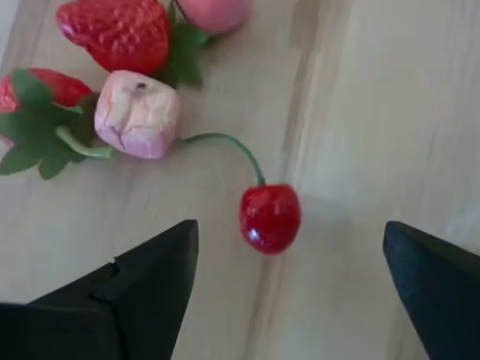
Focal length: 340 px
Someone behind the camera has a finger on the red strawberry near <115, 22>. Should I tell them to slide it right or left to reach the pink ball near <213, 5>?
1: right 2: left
1: right
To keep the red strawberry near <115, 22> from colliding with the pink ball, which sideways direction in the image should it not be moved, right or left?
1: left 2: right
2: right
